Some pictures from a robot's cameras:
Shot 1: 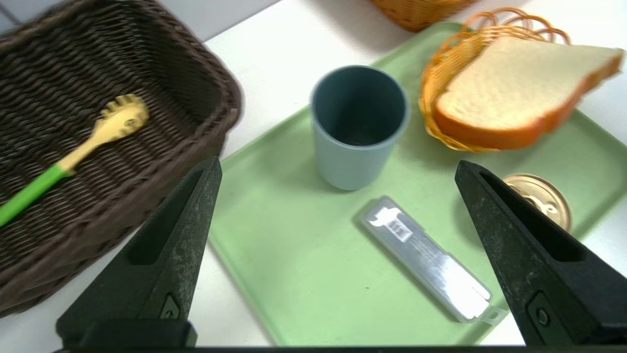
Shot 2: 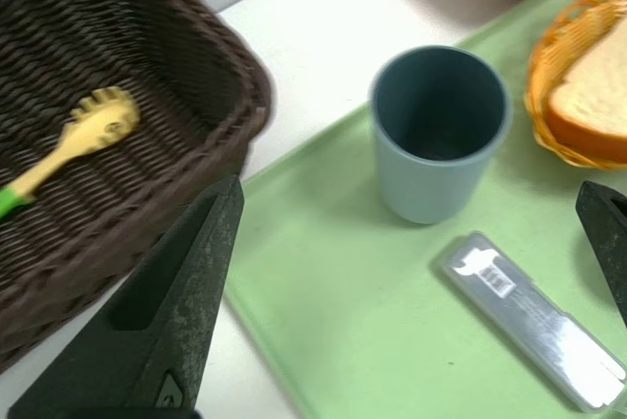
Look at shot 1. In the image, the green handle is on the left.
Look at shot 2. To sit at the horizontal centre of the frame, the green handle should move right.
